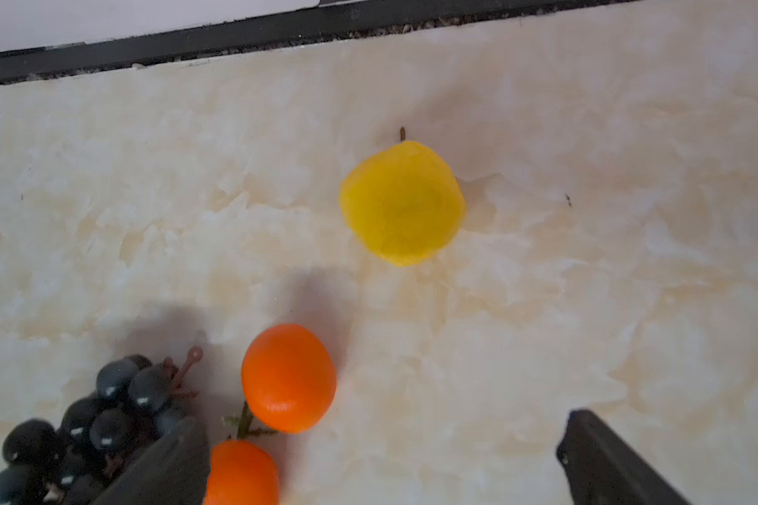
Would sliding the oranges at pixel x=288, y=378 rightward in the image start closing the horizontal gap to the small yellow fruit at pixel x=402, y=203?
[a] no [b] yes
[b]
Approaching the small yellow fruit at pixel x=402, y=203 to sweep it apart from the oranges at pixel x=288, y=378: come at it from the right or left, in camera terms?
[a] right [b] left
[b]
